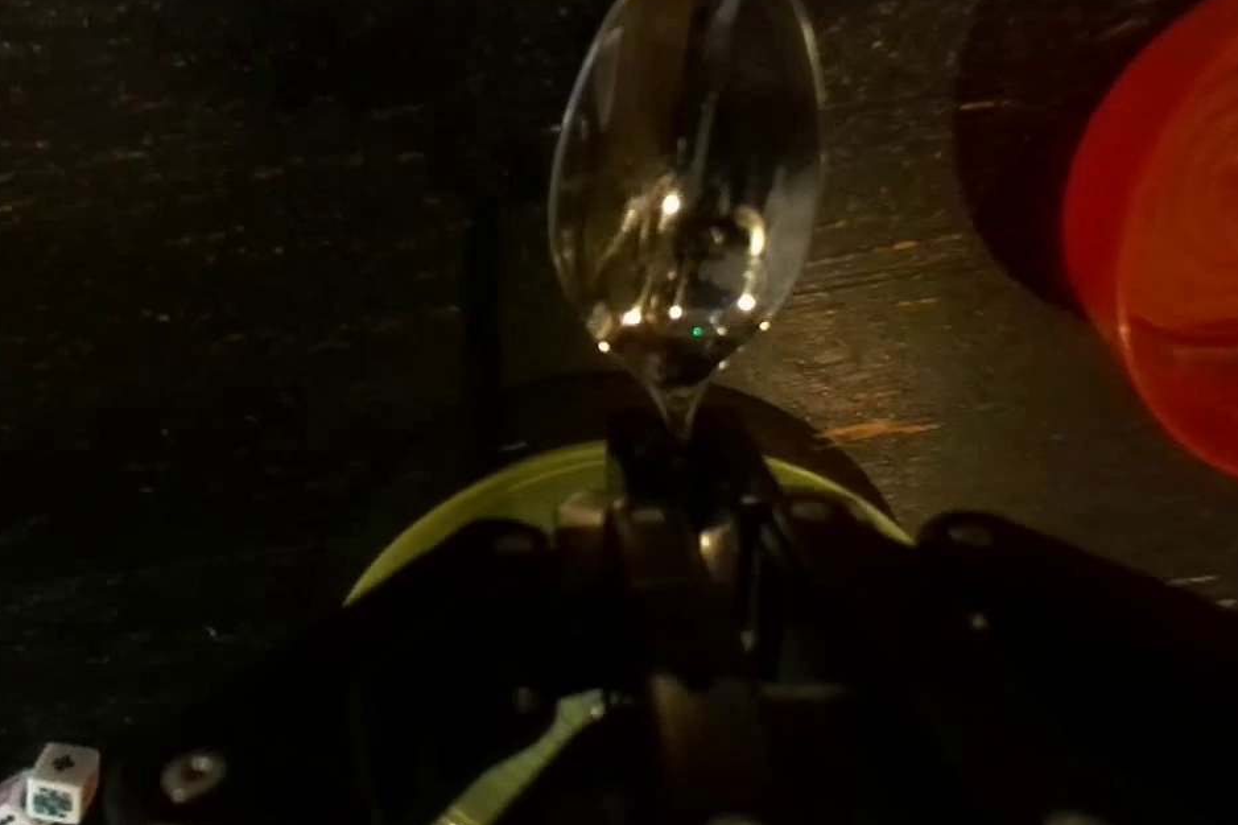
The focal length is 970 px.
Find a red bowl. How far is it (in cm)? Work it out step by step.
Pixel: (1204, 185)
Edge pixels: (1202, 3), (1202, 458)
Size in pixels = 458 - 3 = 455 px
True size ~ 9.8 cm
Depth = focal length * true size / size in pixels = 970 * 9.8 / 455 = 20.9 cm
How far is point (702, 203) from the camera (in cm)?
15.2
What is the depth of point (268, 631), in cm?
28.8
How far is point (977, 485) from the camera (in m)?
0.267
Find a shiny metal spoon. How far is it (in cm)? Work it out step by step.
Pixel: (688, 172)
Edge pixels: (556, 153), (814, 211)
Size in pixels = sqrt((814 - 556)**2 + (211 - 153)**2) = 264 px
True size ~ 4.2 cm
Depth = focal length * true size / size in pixels = 970 * 4.2 / 264 = 15.4 cm
